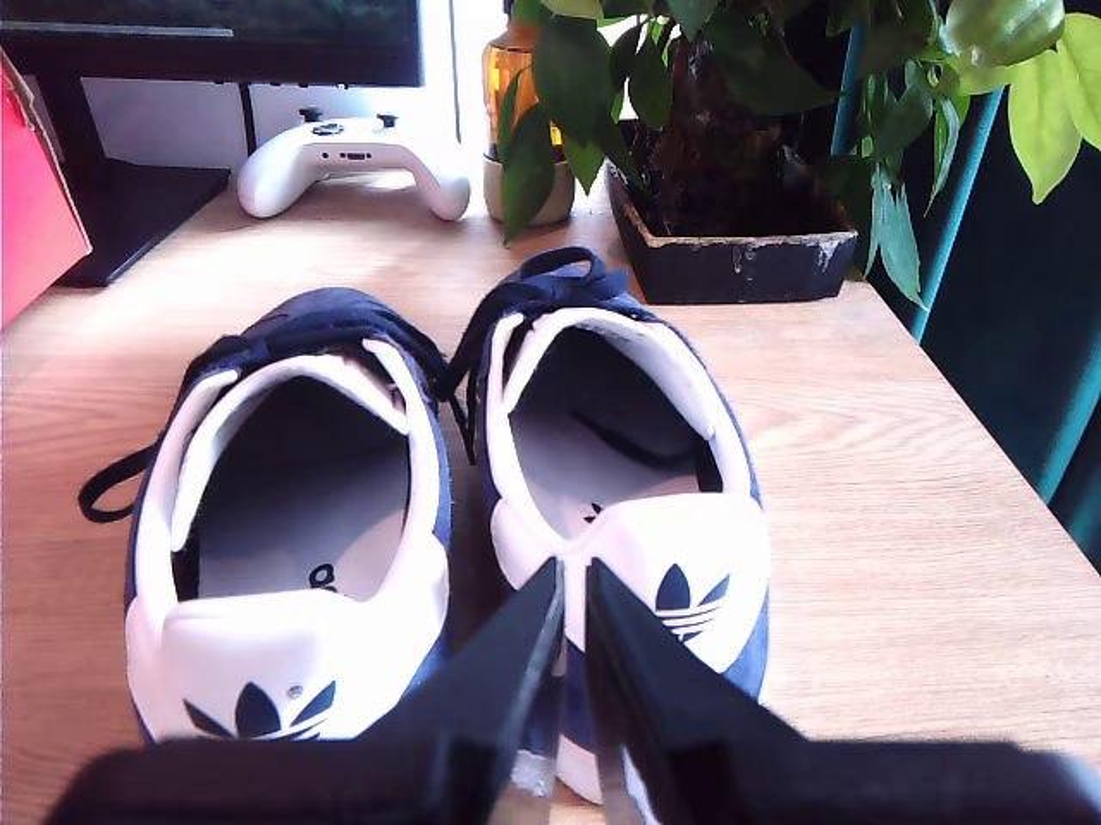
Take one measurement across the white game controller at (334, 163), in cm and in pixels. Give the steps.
Physical span ≈ 14.7 cm
Opposite edges: (245, 163), (460, 165)
Span in pixels = √((460 − 245)² + (165 − 163)²) = 215 px
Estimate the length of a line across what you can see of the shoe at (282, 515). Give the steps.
Physical span ≈ 7.8 cm
Opposite edges: (134, 521), (450, 509)
Span in pixels = √((450 − 134)² + (521 − 509)²) = 316 px
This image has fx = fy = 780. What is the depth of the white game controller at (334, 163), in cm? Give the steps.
Distance from the camera = focal length × physical span ÷ span in pixels = 780 × 14.7 ÷ 215 = 53.3 cm
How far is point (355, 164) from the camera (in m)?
0.553
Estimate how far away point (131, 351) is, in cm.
40.4
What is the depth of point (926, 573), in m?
0.292
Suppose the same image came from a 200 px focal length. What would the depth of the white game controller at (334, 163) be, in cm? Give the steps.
Distance from the camera = focal length × physical span ÷ span in pixels = 200 × 14.7 ÷ 215 = 13.7 cm
